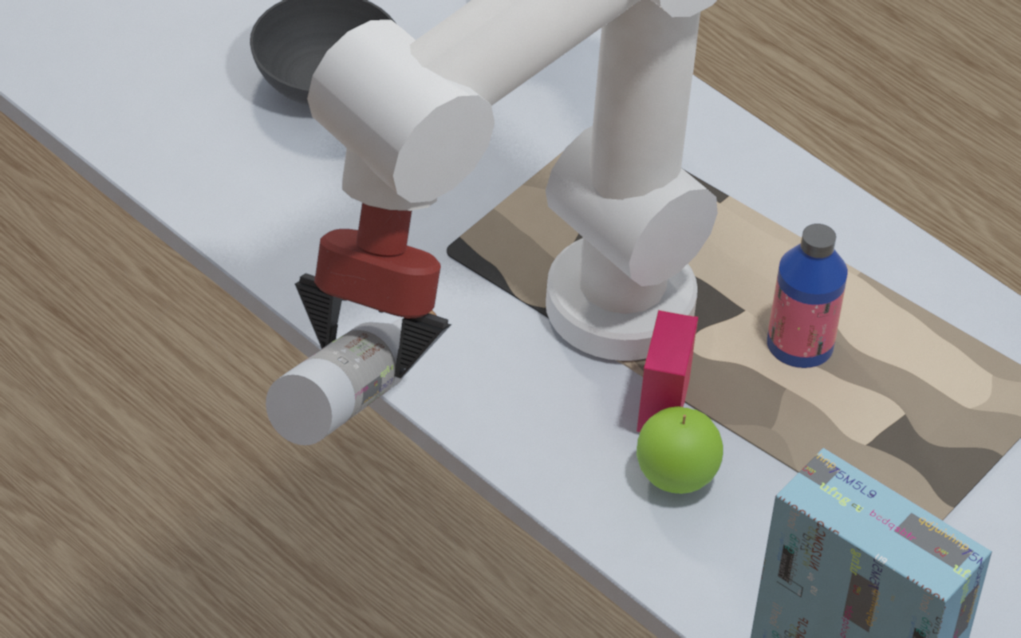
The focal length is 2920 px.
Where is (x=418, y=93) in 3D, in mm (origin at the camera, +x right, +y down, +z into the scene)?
(-72, -176, 2288)

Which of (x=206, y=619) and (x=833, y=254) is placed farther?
(x=206, y=619)

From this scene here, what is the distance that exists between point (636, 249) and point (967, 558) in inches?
17.85

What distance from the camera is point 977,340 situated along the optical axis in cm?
265.5

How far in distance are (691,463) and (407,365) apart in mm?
259

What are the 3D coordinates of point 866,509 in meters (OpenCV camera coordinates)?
(0.272, 0.145, 2.230)

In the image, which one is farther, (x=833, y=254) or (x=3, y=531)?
(x=3, y=531)

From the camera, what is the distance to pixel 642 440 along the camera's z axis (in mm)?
2491

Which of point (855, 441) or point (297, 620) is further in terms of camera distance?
point (297, 620)

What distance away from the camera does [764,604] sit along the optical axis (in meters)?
2.326

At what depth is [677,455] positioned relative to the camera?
246.9 centimetres

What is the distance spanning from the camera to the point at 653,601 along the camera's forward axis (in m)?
2.435

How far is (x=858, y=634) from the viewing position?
7.434ft

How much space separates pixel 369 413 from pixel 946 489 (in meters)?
1.246

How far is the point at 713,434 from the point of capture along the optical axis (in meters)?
2.486

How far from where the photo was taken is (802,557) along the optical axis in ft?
7.406

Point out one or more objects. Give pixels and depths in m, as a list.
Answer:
- box (667,364): 2.502 m

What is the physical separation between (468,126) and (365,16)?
57.7 centimetres
